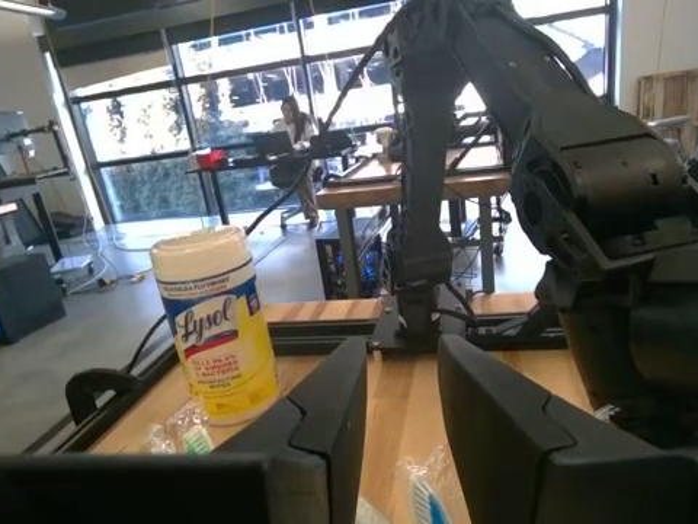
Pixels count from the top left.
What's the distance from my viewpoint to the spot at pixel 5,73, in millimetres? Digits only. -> 4726
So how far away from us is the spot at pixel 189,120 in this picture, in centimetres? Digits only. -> 498.0
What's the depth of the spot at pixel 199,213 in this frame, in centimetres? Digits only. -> 519.2
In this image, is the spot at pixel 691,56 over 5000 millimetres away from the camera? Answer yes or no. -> No
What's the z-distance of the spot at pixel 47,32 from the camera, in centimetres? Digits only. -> 506.7
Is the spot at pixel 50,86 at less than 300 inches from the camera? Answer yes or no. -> Yes
